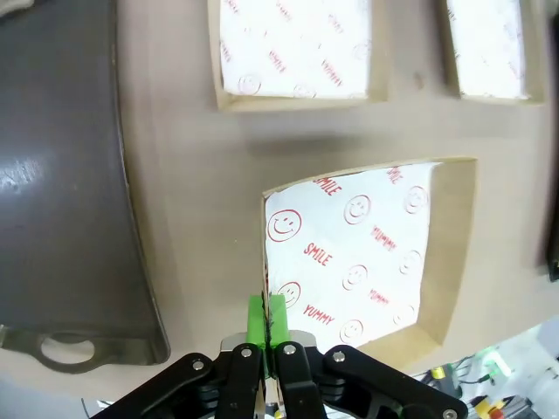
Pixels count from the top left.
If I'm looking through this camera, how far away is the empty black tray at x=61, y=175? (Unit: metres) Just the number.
0.238

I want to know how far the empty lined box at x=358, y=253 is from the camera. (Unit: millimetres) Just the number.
166

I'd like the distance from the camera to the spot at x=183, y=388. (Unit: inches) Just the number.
3.3

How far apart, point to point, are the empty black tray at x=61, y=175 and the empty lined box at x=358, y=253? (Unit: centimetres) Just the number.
25.7

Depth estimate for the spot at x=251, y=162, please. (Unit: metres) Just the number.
0.259

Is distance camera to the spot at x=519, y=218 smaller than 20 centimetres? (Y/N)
N

